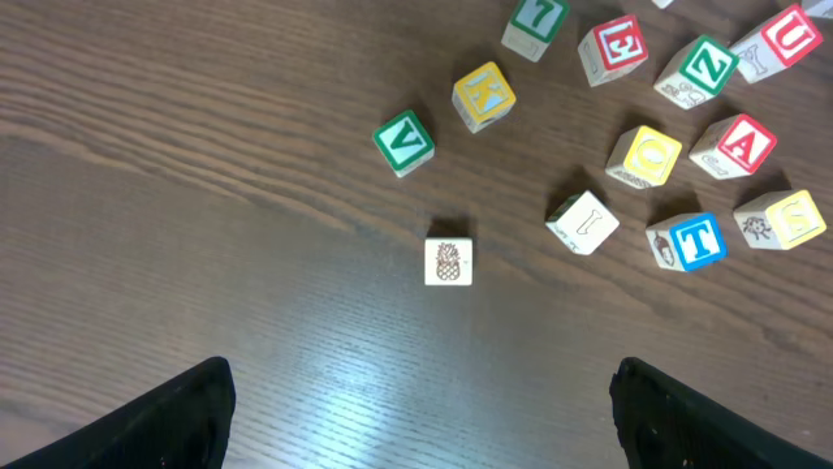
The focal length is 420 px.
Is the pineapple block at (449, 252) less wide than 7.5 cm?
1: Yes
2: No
1

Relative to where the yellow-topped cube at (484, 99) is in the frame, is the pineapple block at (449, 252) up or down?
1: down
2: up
1

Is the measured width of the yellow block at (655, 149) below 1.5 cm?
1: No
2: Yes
1

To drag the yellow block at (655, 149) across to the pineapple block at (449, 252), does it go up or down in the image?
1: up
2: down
2

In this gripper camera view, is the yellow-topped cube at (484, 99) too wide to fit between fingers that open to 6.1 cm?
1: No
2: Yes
1

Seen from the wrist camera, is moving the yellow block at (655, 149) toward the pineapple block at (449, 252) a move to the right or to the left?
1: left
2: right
1

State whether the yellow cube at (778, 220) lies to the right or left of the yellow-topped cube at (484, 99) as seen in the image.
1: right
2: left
1

